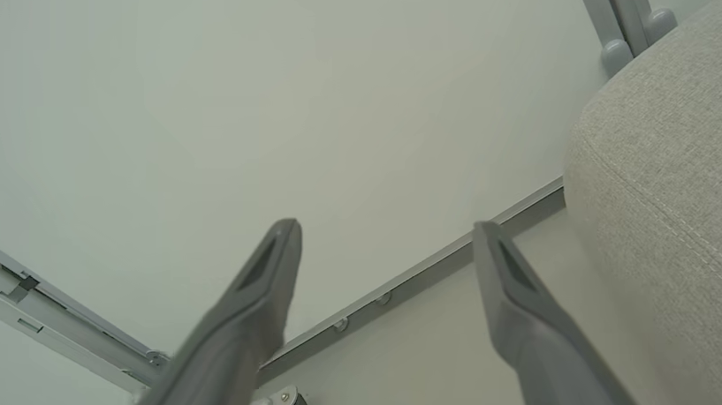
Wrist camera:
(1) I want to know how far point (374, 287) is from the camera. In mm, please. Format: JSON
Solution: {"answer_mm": 810}
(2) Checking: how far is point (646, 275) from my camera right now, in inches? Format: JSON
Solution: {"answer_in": 11.0}
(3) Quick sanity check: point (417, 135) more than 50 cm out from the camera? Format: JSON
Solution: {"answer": true}
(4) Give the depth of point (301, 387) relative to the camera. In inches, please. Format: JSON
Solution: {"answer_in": 34.5}
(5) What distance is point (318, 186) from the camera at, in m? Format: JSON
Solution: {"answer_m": 0.698}
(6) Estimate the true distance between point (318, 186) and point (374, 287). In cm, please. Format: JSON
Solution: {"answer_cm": 23.4}
